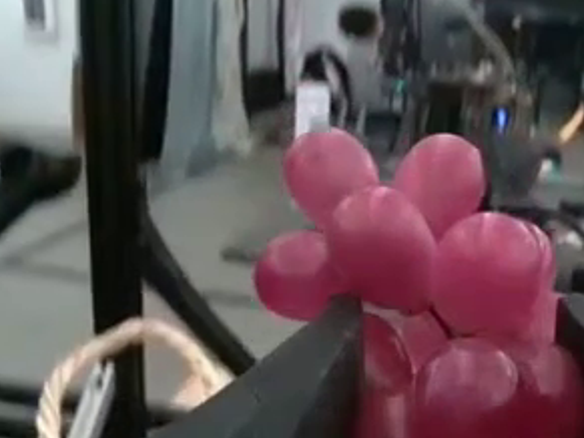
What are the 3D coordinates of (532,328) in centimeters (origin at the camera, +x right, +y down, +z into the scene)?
(4.1, 1.9, 10.5)

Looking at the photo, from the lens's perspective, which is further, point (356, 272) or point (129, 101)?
point (129, 101)

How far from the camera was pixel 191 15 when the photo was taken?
4.68 m

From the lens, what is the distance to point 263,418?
2.63 inches

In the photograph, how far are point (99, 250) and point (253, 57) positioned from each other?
478.6cm

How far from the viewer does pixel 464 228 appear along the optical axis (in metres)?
0.11

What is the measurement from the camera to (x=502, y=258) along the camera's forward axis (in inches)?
4.10

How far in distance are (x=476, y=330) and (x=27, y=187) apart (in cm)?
81.3

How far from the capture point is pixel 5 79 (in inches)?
210.61

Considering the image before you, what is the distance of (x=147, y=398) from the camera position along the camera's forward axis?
72.4cm

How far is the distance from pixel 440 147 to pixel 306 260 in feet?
0.11

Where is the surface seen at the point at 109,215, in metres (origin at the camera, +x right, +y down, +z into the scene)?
(-0.152, -0.003, 0.593)

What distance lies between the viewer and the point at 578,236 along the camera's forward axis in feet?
3.01

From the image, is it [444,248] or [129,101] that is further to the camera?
[129,101]

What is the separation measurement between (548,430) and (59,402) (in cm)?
33.0

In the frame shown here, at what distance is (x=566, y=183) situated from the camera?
123.7cm

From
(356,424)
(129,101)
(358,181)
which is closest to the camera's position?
(356,424)

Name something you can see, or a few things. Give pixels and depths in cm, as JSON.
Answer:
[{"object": "grapes", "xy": [442, 368], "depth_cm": 9.6}]
